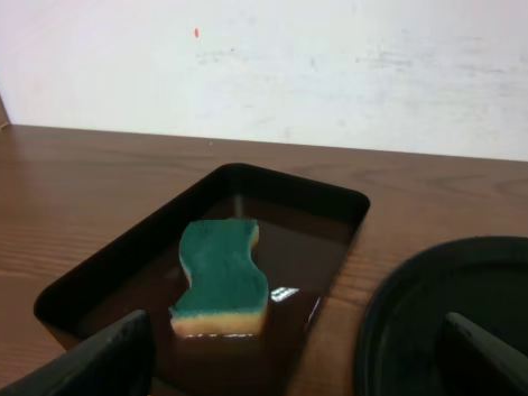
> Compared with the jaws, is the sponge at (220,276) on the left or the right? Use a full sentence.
In this image, the sponge at (220,276) sits on the gripper's left.
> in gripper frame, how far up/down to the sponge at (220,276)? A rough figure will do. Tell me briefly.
You'd move 4 inches down.
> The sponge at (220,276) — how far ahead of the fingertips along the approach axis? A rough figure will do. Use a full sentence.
Along where the gripper points, the separation between its tips and the sponge at (220,276) is 7 inches.
